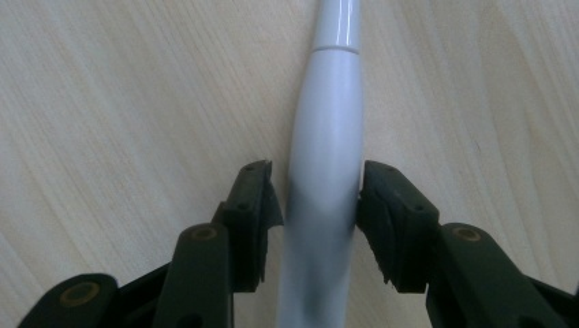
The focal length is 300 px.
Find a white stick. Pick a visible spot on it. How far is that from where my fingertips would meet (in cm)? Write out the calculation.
Where the fingertips would meet: pixel (312, 181), depth ≈ 11.2 cm
White stick: pixel (327, 142), depth ≈ 8.8 cm
Forward = object depth − fingertip depth = 8.8 − 11.2 = -2.4 cm
Right of the fingertips ≈ 0.2 cm
Down from the fingertips ≈ -1.3 cm
Total distance = √(forward² + right² + down²) = √((-2.4)² + 0.2² + (-1.3)²) = 2.7 cm
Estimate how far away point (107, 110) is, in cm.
11.3
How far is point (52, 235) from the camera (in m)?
0.117
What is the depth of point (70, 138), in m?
0.114
